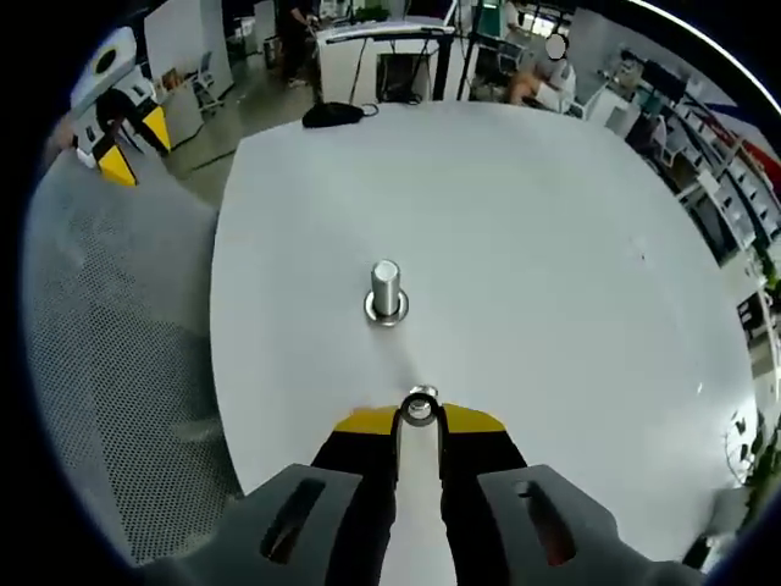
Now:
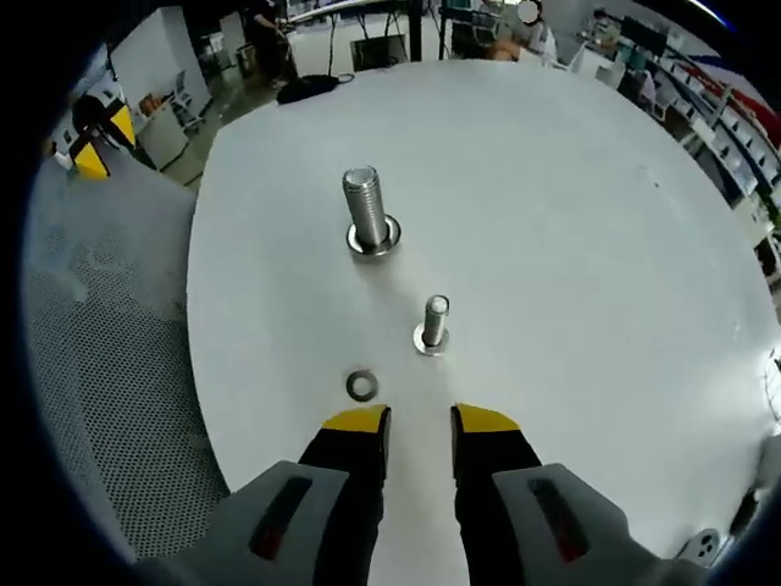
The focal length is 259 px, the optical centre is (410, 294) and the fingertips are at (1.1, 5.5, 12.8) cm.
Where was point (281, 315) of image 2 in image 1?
[301, 357]
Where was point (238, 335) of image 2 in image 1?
[261, 364]
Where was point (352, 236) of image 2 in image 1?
[368, 304]
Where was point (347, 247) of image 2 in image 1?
[362, 310]
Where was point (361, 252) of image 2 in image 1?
[375, 319]
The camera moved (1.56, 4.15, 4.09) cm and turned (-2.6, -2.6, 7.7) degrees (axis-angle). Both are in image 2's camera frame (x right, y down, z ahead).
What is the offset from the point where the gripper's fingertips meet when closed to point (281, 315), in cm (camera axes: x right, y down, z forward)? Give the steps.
Match in image 1: (301, 357)
Lens distortion: small
Without the rotation = (301, 357) rotated by (2.6, 2.6, -7.7) degrees = (324, 357)
Shift in x = 324 − 281 = 43 px
Pixels from centre = 324 − 410 = -86 px
Depth = (focal length × move right − pixels from centre × move ahead) / shift = (259 × 1.56 − (-86) × 4.09) / 43 = (404.04 − (-351.74)) / 43 = 755.78 / 43 = 17.6 cm
Right of the camera ≈ -9.6 cm
Down from the camera ≈ 1.6 cm
From the fingertips = (right, down, depth) − fingertips = (-9.6, 1.6, 17.6) − (1.1, 5.5, 12.8) = (-10.7, -3.9, 4.8) cm
Between the fingers? no
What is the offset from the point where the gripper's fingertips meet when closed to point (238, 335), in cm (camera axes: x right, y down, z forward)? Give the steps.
Match in image 1: (261, 364)
Lens distortion: too large to triangulate
Depth ≈ 16.0 cm
Right of the camera ≈ -12.7 cm
Down from the camera ≈ 3.1 cm
From the fingertips = (right, down, depth) − fingertips = (-12.7, 3.1, 16.0) − (1.1, 5.5, 12.8) = (-13.8, -2.4, 3.2) cm
Between the fingers? no
